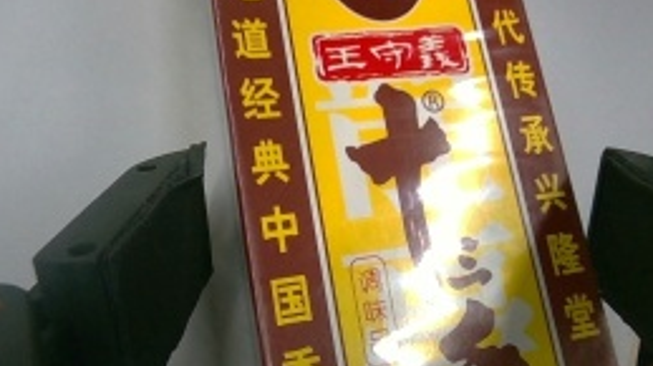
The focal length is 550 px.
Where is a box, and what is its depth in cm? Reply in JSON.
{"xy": [437, 354], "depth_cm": 8.5}
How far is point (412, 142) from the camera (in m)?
0.093
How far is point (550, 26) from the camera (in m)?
0.138
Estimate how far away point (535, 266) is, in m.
0.092
